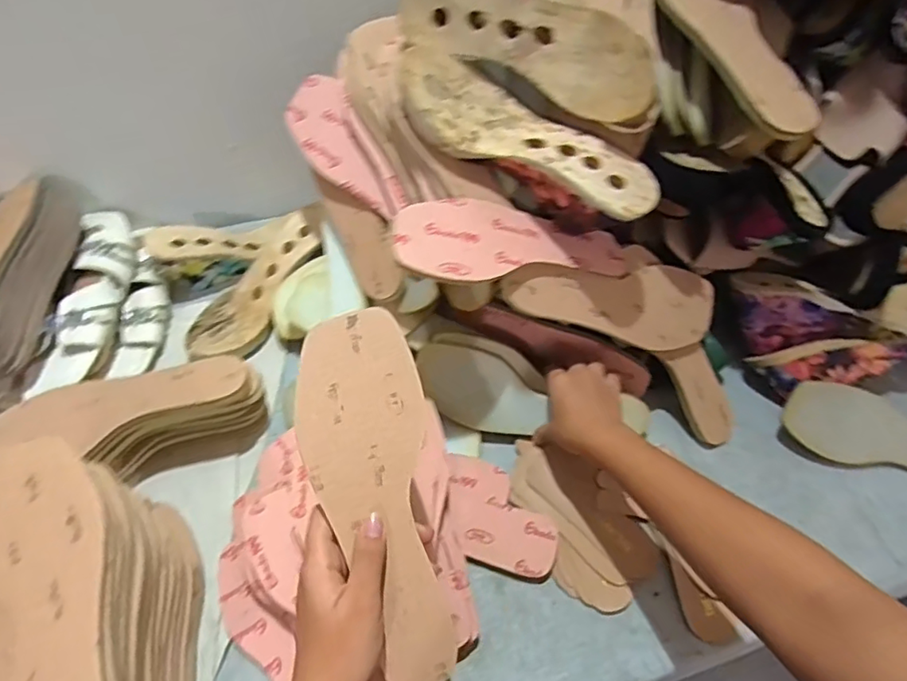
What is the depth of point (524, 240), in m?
0.51
